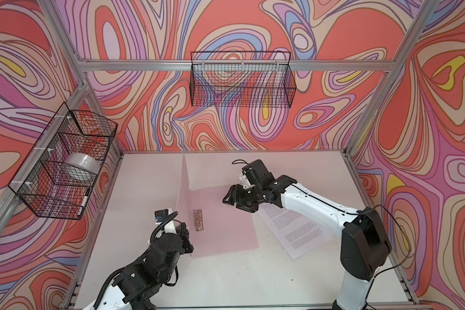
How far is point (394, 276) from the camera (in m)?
0.853
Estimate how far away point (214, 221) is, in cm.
97.5
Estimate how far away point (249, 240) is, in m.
0.927
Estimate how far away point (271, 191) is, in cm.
65.0
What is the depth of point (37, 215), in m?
0.685
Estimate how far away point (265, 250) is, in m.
0.903
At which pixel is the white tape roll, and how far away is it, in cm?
(79, 165), 72.5 cm
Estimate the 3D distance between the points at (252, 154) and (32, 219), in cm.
93.8
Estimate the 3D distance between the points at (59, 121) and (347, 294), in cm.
99.5
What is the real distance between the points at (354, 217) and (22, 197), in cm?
80.4
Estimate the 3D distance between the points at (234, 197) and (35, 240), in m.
0.612
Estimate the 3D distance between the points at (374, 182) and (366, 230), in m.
0.653
